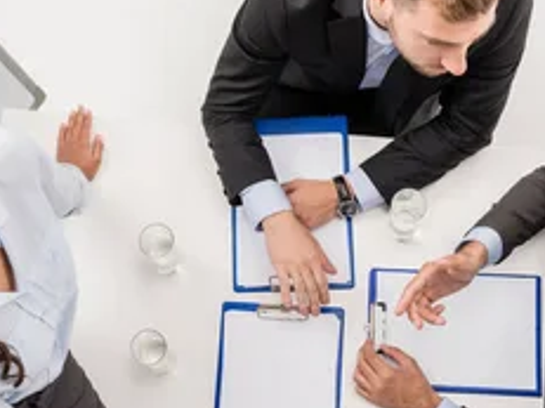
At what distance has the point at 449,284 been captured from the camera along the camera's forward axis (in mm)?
1584

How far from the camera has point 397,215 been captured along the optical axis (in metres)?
1.62

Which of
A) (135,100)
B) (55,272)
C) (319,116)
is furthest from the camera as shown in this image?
(135,100)

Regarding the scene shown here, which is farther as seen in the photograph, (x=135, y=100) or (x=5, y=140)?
(x=135, y=100)

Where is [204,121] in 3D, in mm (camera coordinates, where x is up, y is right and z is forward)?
(162, -136, 1733)

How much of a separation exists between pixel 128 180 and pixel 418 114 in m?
0.63

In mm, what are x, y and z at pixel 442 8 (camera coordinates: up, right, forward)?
(297, 259, 1353)

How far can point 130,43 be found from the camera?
2755 millimetres

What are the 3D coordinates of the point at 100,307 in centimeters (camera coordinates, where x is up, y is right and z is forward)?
(-19, -32, 161)

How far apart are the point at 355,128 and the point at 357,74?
0.26m

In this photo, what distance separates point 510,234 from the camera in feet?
5.20

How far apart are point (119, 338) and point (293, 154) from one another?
50 cm

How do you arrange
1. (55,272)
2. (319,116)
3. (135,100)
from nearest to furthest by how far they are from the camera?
(55,272), (319,116), (135,100)

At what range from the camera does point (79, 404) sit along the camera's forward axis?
5.21 feet

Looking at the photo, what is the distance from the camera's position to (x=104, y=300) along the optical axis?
1.61 m

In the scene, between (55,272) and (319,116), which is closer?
(55,272)

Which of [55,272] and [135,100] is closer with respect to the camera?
[55,272]

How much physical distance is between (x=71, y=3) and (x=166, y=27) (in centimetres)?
32

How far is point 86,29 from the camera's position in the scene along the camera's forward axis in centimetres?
278

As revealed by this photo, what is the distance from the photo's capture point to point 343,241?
5.45 ft

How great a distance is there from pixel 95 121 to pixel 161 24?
3.59ft

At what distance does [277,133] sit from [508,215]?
0.49 meters

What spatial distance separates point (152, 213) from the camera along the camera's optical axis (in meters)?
1.69
